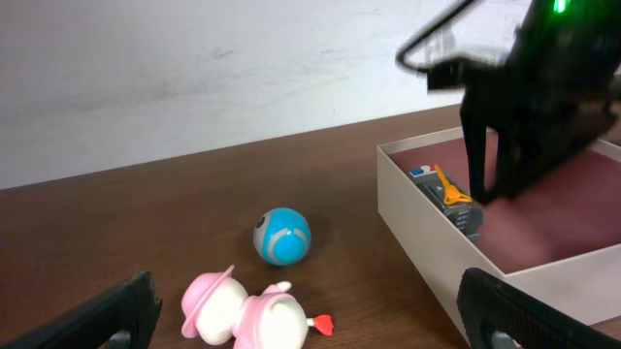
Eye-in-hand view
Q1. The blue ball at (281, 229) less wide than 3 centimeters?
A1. No

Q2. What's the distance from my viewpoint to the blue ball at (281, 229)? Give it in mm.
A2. 304 millimeters or so.

